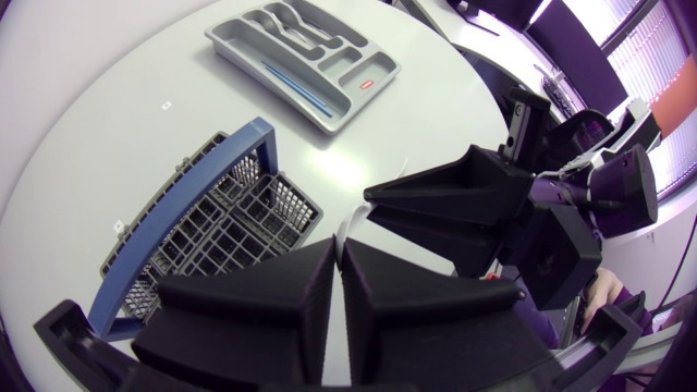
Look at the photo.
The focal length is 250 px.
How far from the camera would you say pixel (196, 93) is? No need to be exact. 0.39 m
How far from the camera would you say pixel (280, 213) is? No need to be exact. 0.24 m
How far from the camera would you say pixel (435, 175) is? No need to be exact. 0.14 m
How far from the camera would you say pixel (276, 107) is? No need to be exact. 0.42 m
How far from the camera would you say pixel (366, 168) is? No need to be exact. 0.42 m
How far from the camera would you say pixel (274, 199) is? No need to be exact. 0.24 m
